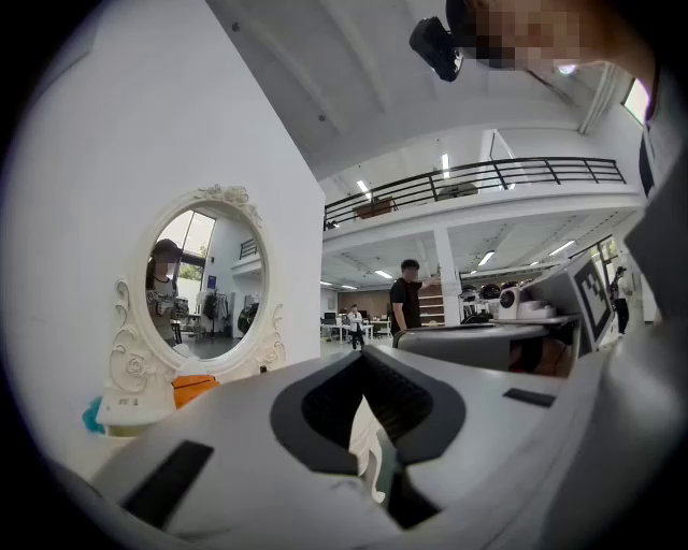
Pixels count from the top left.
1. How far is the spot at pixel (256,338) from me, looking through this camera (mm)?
It's 564 mm away.
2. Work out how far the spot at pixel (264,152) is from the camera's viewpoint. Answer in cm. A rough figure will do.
Somewhere near 69 cm.
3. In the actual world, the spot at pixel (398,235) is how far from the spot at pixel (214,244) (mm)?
It comes to 2625 mm.
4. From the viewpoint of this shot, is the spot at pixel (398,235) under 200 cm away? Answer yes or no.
No
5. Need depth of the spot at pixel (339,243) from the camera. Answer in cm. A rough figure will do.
Around 330 cm.
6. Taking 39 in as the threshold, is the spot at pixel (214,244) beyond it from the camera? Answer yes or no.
No
